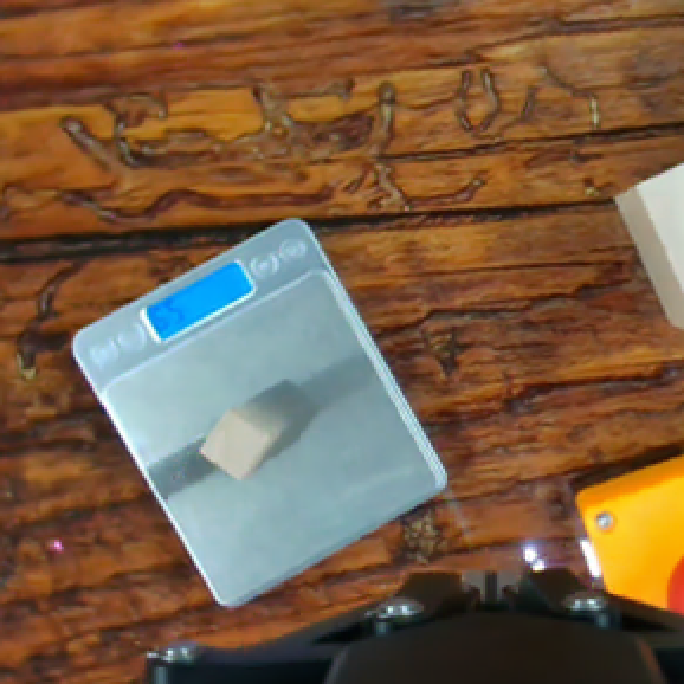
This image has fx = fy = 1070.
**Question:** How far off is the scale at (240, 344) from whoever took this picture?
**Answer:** 40.7 cm, roughly.

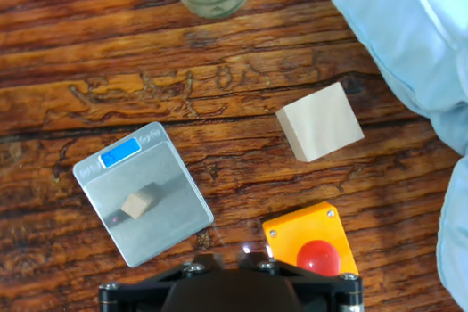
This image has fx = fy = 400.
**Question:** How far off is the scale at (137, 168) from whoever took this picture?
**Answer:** 42.1 cm, roughly.

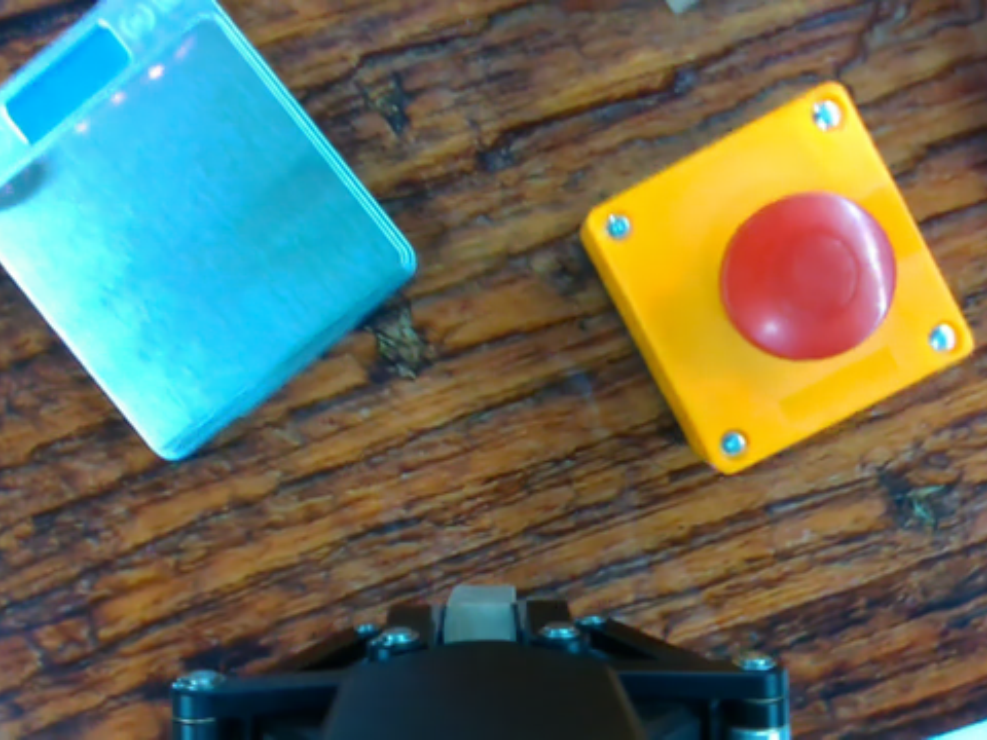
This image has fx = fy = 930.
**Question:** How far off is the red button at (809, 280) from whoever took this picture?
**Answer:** 20.7 cm, roughly.

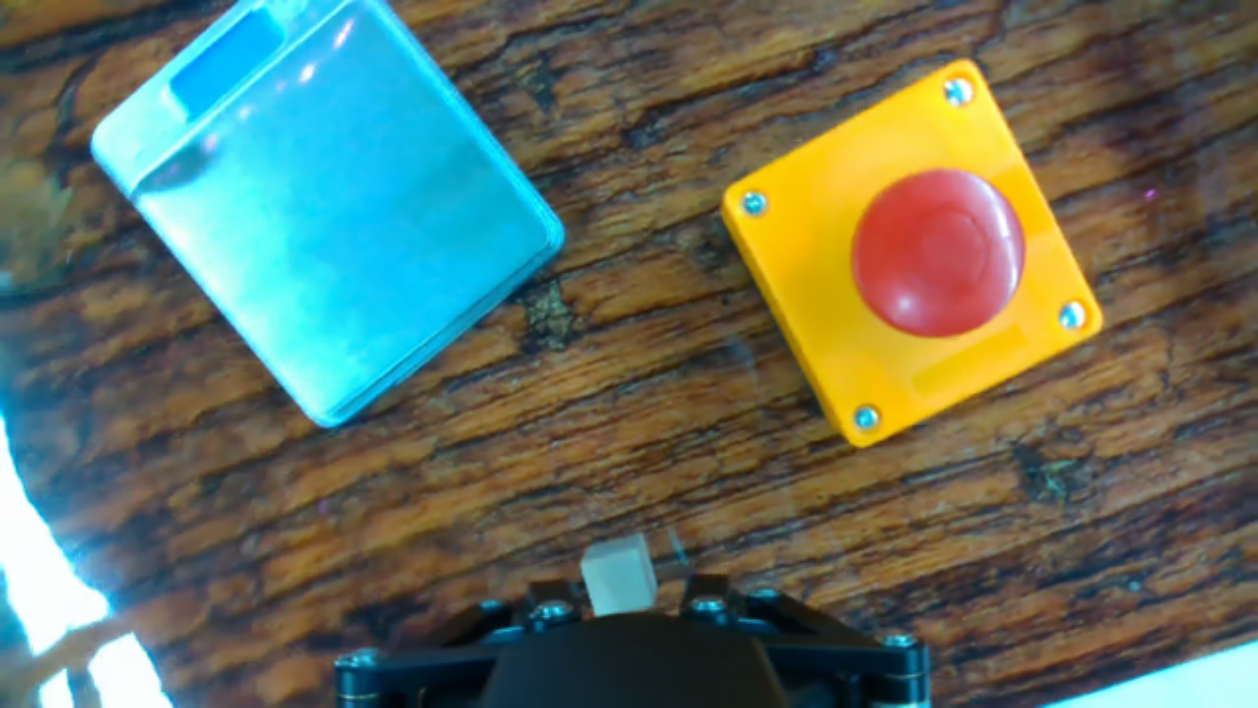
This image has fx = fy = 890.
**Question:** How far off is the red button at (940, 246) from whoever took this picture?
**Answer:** 21.5 cm, roughly.

